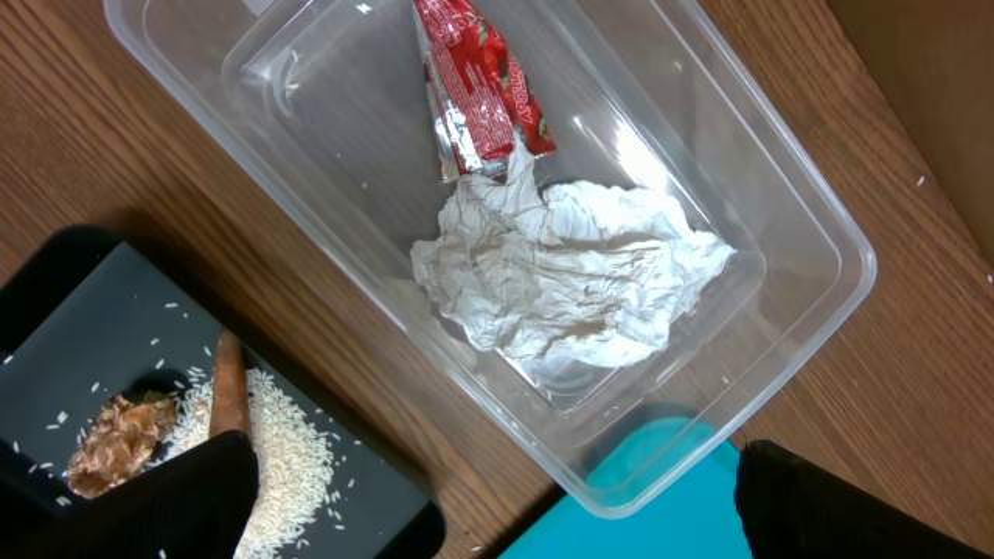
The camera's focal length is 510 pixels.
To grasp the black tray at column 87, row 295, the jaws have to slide left.
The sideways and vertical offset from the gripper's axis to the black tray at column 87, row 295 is 24.0 centimeters to the left and 6.3 centimeters down.
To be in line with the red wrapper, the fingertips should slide 0.8 centimeters to the left.
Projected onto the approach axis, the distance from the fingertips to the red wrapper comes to 21.3 centimeters.
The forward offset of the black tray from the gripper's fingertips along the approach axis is 18.6 centimeters.
